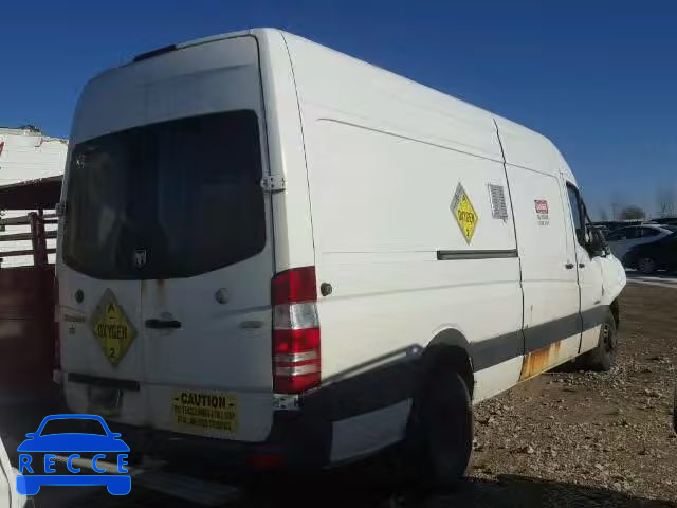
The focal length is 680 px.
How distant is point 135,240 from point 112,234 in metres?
0.25

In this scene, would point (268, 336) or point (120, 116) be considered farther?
point (120, 116)

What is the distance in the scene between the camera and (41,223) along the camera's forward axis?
21.2 feet

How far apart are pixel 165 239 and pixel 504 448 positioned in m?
3.26

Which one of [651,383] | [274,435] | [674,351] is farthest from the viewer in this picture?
[674,351]

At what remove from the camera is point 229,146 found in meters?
3.59

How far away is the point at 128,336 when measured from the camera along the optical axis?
3.90m

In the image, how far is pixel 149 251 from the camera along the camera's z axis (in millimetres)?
3830

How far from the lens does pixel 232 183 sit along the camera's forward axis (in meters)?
3.58

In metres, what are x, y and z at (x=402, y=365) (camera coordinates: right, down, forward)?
(0.38, 0.66, 4.05)

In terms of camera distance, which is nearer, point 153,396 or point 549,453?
point 153,396

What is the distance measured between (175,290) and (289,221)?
783 millimetres

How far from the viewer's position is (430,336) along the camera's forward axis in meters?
4.35

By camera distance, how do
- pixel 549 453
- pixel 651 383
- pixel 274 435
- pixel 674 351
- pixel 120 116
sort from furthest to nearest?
pixel 674 351, pixel 651 383, pixel 549 453, pixel 120 116, pixel 274 435

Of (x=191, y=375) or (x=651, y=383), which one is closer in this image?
(x=191, y=375)

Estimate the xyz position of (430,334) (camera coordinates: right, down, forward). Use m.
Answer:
(0.58, 0.52, 4.35)

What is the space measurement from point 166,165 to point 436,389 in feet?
7.21

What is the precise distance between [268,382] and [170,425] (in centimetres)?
72

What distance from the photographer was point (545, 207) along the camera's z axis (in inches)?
256

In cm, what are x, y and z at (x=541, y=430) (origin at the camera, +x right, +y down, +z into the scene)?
(174, 151, 585)

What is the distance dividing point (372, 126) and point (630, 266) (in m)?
21.2

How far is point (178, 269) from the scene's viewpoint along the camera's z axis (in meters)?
3.68

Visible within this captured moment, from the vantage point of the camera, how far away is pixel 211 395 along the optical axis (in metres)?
3.54
